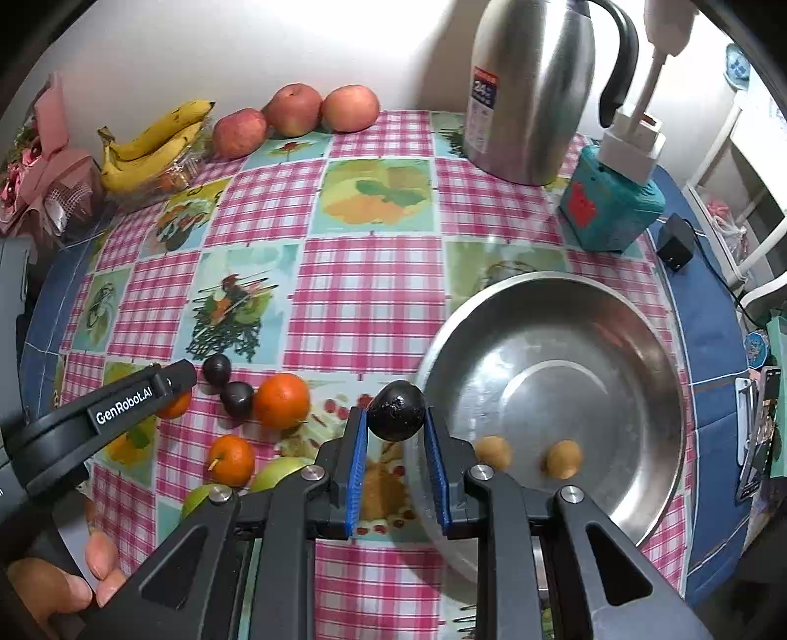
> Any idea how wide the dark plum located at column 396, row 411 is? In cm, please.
2.6cm
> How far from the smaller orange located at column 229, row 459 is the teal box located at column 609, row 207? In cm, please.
Just about 34.6cm.
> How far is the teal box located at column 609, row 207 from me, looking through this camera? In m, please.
Its depth is about 0.187m.
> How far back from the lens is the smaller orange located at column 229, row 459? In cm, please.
The camera is 16.8cm from the smaller orange located at column 229, row 459.
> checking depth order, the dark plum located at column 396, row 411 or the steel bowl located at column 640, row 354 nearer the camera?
The dark plum, I think.
